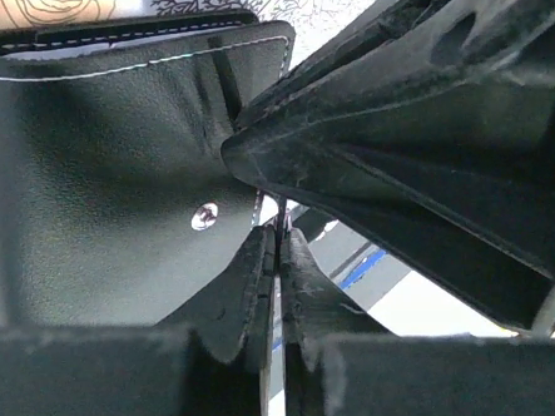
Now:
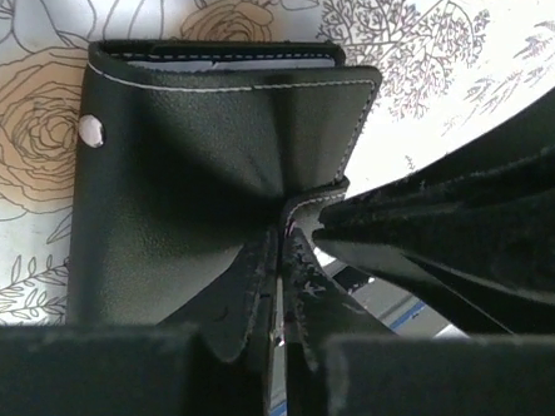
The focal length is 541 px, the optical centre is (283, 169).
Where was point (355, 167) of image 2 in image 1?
hidden
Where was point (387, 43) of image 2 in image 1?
out of view
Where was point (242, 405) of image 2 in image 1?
on the gripper
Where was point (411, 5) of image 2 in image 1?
out of view
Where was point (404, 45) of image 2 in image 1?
out of view
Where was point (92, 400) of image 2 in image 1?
on the gripper
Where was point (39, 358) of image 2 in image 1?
on the gripper
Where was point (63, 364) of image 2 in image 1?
on the gripper
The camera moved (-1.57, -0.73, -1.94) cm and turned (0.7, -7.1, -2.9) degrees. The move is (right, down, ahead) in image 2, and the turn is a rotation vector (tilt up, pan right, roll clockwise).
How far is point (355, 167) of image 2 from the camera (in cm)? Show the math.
Match in image 1: hidden, so can't triangulate
Estimated depth ≈ 19.0 cm
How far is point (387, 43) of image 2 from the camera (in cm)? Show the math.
Match in image 1: out of view, so can't triangulate
Estimated depth ≈ 16.2 cm
